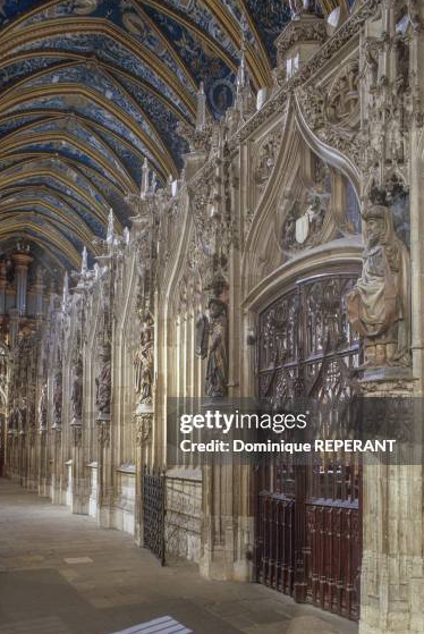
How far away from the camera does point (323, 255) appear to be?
8144 mm

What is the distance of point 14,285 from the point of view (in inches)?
1405

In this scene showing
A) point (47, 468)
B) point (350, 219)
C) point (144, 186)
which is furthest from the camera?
point (47, 468)

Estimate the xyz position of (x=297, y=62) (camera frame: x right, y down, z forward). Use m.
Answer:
(1.00, -2.96, 8.72)

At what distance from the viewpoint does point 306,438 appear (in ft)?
28.0

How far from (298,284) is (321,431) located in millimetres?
1748

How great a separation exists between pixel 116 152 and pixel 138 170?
0.96m

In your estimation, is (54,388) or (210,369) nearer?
(210,369)

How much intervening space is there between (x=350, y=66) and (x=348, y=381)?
3.27 metres

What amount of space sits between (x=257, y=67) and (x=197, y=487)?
28.9 ft

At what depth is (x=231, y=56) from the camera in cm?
1628

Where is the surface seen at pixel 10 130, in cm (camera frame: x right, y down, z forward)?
(-604, -558, 2251)

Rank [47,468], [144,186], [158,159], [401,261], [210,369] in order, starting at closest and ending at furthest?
[401,261], [210,369], [144,186], [158,159], [47,468]

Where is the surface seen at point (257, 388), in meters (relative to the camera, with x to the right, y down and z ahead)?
(0.59, 0.92, 9.67)

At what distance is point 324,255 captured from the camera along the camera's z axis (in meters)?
8.13

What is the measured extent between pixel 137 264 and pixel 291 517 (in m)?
7.40

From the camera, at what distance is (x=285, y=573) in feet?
27.9

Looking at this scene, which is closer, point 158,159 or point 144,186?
point 144,186

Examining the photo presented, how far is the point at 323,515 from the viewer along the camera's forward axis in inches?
312

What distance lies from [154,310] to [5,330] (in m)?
24.2

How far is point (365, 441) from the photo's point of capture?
646cm

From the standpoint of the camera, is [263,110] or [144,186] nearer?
[263,110]

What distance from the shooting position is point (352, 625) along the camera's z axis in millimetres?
7042
